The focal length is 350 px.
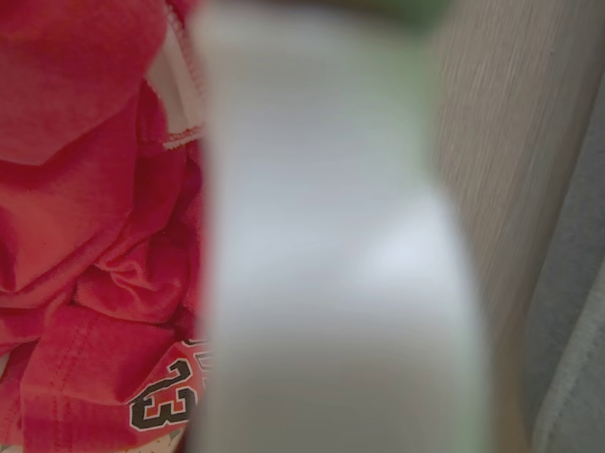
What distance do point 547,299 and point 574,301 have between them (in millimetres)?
12

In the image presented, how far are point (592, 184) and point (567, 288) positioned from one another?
0.175 ft

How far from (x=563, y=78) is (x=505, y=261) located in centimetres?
8.9

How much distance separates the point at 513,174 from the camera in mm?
167

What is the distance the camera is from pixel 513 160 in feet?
0.542

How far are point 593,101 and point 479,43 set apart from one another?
58mm

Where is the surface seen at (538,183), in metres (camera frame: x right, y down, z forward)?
(0.113, -0.021, 0.166)

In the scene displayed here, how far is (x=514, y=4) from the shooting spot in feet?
0.483

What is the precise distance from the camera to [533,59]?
0.498ft

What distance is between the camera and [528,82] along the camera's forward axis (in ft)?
0.507

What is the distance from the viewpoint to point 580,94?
15.4cm

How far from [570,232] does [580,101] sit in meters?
0.062

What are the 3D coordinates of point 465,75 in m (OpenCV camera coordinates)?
(0.076, -0.070, 0.158)

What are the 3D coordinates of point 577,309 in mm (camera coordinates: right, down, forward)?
(138, 42, 175)

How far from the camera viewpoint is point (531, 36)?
0.150 meters

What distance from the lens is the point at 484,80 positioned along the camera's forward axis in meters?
0.157

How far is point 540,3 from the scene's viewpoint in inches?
5.73

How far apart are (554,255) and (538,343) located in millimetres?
49
